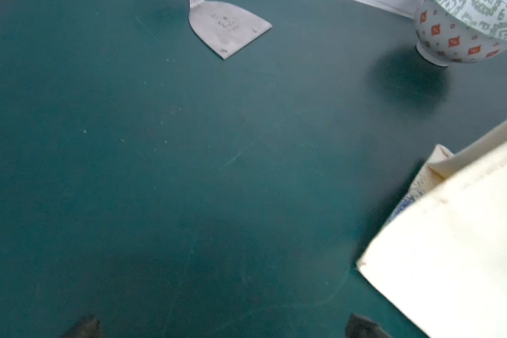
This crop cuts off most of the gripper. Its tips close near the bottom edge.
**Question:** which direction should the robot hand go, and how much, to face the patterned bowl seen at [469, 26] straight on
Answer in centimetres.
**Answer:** Right by 25.1 cm / up by 11.2 cm

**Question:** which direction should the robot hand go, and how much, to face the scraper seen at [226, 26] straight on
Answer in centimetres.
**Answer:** Right by 0.2 cm / up by 11.3 cm

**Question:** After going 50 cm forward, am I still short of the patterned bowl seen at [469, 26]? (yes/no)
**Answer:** No

